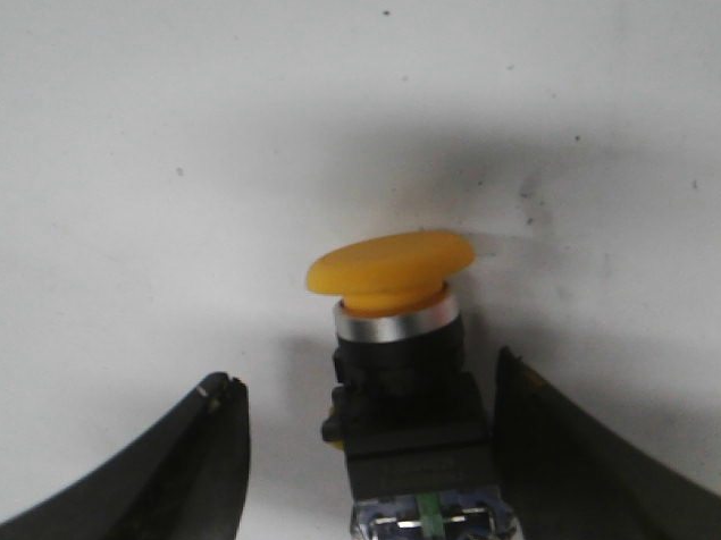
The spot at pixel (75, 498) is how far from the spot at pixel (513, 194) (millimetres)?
Approximately 114 millimetres
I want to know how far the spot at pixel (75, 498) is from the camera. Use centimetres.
Approximately 7.1 centimetres
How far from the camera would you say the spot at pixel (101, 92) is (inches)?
Approximately 5.8 inches
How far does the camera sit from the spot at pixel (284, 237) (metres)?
Approximately 0.149 metres
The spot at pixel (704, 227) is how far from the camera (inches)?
Approximately 5.5 inches
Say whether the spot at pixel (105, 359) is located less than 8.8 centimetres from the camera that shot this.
No
